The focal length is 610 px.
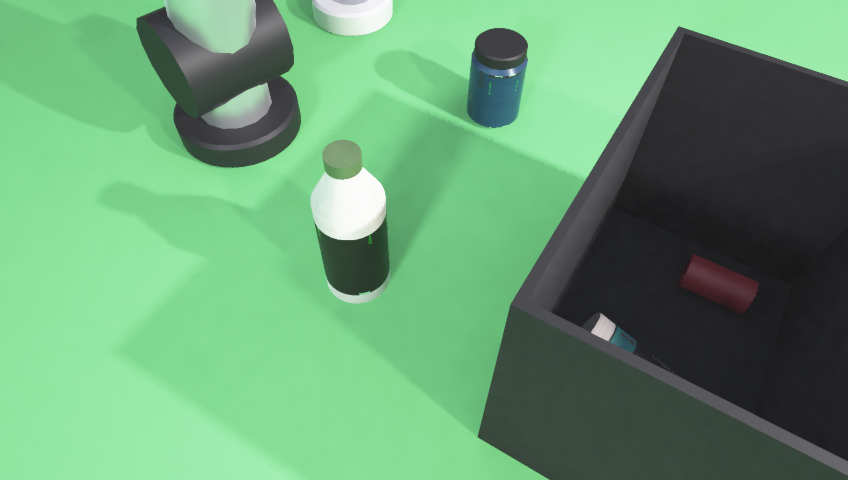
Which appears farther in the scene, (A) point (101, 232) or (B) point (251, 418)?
(A) point (101, 232)

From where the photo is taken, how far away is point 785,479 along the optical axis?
1.030 ft

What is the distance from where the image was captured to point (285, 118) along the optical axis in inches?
27.10

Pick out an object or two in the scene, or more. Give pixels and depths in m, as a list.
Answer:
- bottle (351,225): 0.492 m

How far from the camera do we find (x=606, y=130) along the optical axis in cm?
73.3

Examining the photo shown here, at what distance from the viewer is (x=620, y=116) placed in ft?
2.454

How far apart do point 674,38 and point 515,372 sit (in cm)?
29.2

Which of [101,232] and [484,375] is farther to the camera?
[101,232]

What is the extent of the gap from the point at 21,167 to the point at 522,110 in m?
0.580

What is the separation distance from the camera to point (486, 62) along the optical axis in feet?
2.163

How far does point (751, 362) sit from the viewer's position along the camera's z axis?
554mm

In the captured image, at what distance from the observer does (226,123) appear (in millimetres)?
671

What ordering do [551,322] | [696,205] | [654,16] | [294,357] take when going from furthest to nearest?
[654,16] > [696,205] > [294,357] > [551,322]

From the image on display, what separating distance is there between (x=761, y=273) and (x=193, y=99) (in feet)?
1.926

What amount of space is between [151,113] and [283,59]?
210mm

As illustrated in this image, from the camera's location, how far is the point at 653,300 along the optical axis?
1.939ft

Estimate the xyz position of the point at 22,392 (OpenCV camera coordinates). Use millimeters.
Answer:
(-348, 132, 532)

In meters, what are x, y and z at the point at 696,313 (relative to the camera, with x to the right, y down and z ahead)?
(0.259, 0.070, 0.583)
